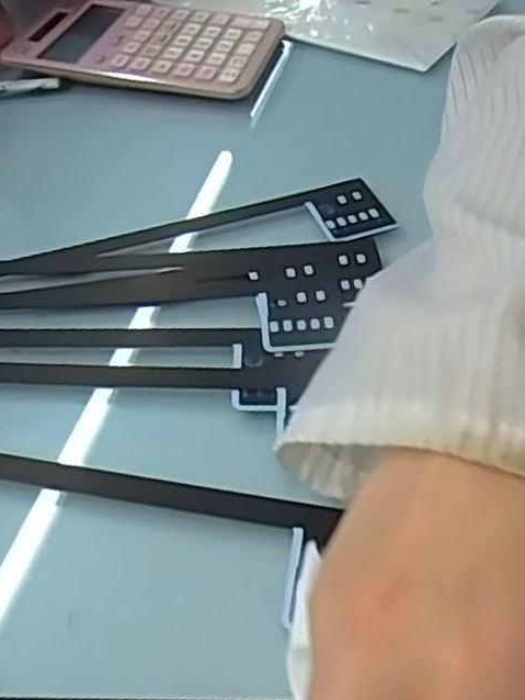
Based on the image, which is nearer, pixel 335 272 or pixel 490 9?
pixel 335 272

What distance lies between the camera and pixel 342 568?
0.706ft

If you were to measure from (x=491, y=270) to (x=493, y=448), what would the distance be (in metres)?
0.059

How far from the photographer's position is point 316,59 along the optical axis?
519 millimetres

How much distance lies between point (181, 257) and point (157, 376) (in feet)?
0.247

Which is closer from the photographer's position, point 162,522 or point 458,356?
point 458,356

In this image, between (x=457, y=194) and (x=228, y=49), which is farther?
(x=228, y=49)

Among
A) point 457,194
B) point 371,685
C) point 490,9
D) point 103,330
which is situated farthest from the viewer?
point 490,9

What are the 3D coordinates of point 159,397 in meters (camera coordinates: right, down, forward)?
(-0.043, 0.019, 0.331)

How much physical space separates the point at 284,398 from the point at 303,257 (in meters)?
0.087

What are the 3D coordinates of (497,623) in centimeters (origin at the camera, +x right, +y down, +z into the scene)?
(5.1, 5.9, 18.6)

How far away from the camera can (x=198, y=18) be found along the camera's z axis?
0.531m

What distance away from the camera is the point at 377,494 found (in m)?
0.227

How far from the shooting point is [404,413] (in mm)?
230

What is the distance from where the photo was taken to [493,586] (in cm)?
19.0

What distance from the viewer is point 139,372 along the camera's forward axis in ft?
1.101

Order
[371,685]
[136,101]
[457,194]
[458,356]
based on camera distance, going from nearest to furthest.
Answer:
[371,685]
[458,356]
[457,194]
[136,101]

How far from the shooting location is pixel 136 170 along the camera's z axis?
50.7cm

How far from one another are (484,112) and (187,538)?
0.653 ft

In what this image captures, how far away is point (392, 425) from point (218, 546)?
98 millimetres

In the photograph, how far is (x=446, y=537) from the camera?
198 mm

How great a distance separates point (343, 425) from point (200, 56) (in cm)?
32.9

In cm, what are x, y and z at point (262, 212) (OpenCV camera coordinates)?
(0.0, -7.3, 40.9)
